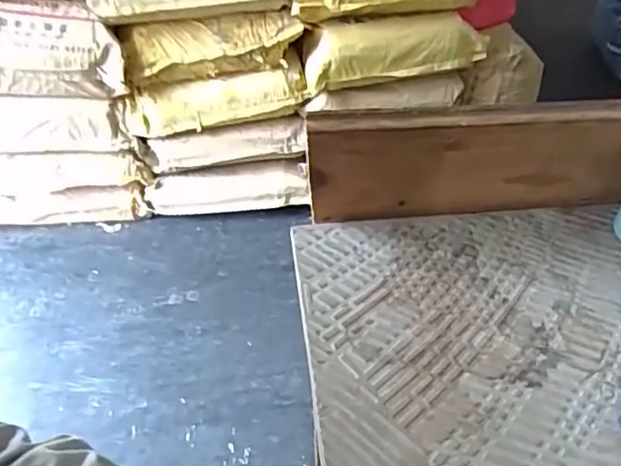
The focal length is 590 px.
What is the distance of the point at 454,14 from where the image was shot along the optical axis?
1386mm

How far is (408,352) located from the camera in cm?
40.8

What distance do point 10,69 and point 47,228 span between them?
41.9 centimetres

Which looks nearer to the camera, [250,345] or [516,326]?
[516,326]

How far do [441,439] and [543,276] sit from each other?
0.568 ft

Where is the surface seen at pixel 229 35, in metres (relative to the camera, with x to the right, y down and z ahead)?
(-0.165, -0.422, 1.340)

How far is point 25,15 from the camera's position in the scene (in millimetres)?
1247

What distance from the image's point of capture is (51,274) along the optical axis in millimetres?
1494

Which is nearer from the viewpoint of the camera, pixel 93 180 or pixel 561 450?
pixel 561 450

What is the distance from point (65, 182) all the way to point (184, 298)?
1.309ft

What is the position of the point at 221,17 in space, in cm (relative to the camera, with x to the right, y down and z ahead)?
(-17.8, -44.8, 131.0)

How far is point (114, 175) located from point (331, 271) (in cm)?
114.9

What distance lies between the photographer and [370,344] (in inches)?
16.25

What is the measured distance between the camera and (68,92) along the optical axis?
1.356 meters

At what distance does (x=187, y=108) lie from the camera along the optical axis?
141.5 cm

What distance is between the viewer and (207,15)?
4.265 feet

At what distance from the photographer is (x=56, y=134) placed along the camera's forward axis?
1422 mm

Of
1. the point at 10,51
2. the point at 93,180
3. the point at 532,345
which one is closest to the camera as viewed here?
the point at 532,345

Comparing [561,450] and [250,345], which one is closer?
[561,450]

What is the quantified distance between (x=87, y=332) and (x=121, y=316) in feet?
0.244

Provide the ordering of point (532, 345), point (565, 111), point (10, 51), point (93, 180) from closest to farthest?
1. point (532, 345)
2. point (565, 111)
3. point (10, 51)
4. point (93, 180)

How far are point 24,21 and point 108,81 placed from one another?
6.84 inches

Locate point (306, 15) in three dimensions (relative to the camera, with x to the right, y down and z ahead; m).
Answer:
(0.001, -0.469, 1.327)
